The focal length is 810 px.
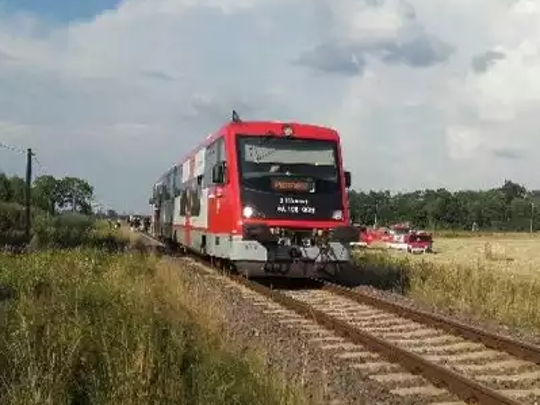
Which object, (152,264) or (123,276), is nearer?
(123,276)

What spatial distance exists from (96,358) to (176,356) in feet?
2.34

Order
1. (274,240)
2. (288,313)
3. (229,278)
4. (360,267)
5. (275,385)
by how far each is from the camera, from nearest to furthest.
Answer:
(275,385)
(288,313)
(274,240)
(229,278)
(360,267)

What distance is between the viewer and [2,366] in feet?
22.3

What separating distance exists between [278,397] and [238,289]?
10384mm

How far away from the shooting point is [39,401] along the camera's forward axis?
5082 millimetres

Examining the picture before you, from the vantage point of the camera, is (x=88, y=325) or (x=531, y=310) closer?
(x=88, y=325)

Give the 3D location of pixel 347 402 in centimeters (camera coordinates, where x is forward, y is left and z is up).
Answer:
(721, -69, -178)

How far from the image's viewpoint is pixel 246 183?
16.7 m

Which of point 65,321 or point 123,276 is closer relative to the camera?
point 65,321

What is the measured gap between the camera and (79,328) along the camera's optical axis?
7.76 m

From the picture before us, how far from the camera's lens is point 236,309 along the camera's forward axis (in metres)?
13.2

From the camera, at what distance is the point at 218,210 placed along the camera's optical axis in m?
17.8

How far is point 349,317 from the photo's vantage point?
12.9 meters

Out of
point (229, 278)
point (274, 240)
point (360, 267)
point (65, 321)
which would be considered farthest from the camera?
point (360, 267)

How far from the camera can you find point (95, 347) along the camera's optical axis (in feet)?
25.1

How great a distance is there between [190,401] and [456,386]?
2682 millimetres

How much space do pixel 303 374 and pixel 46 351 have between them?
2433 mm

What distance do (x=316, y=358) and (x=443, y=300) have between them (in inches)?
297

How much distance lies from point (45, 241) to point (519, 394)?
2375 centimetres

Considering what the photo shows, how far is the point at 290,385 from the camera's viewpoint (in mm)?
6974

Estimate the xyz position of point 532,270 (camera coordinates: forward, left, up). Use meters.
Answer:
(32.31, -10.60, -2.73)

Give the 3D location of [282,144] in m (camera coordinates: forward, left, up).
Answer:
(17.29, -0.26, 1.23)
